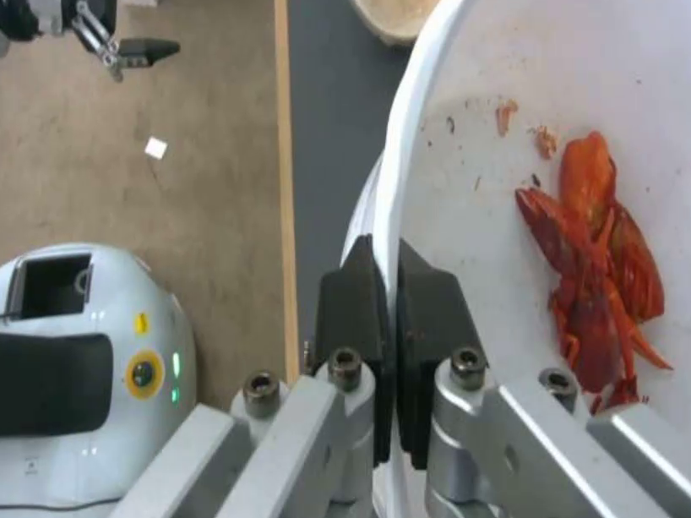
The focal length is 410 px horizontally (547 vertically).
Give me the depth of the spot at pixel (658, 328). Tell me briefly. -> Roughly 0.21 m.
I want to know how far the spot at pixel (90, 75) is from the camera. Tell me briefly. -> Close to 1.42 m.
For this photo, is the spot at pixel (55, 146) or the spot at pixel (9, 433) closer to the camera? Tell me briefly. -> That's the spot at pixel (9, 433).
